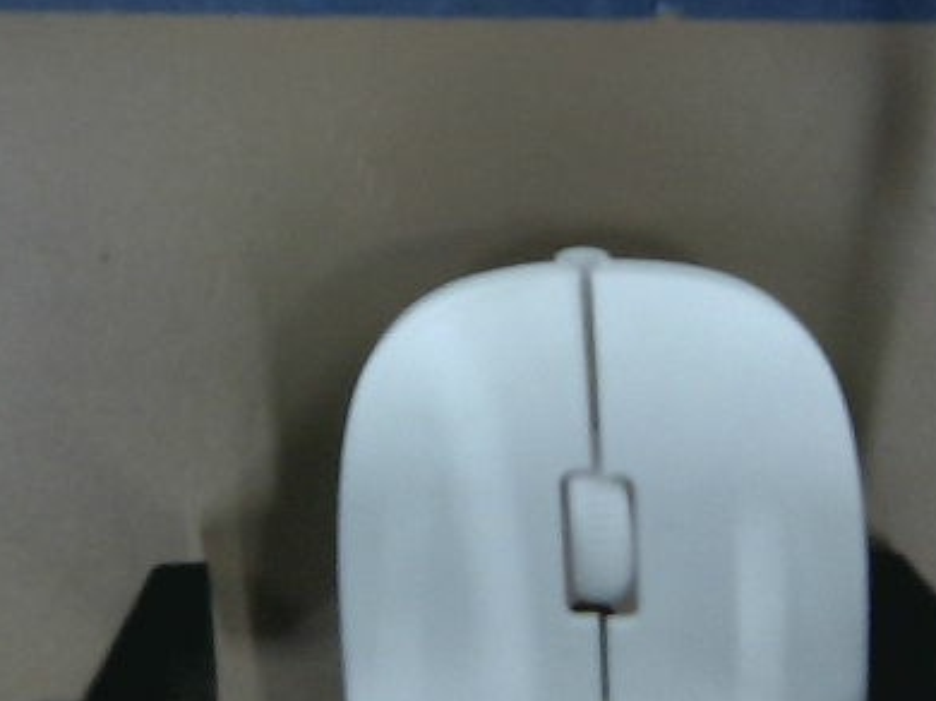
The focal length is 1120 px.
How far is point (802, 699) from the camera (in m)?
0.121
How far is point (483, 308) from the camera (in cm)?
12.0
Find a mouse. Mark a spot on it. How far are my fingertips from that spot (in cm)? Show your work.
Where the fingertips would meet: at (521, 589), depth ≈ 16.0 cm
Mouse: at (603, 522), depth ≈ 11.8 cm
Forward = object depth - fingertip depth = 11.8 - 16.0 = -4.2 cm
Right of the fingertips ≈ 0.6 cm
Down from the fingertips ≈ -2.2 cm
Straight-line distance = √(forward² + right² + down²) = √((-4.2)² + 0.6² + (-2.2)²) = 4.8 cm
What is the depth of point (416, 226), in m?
0.132
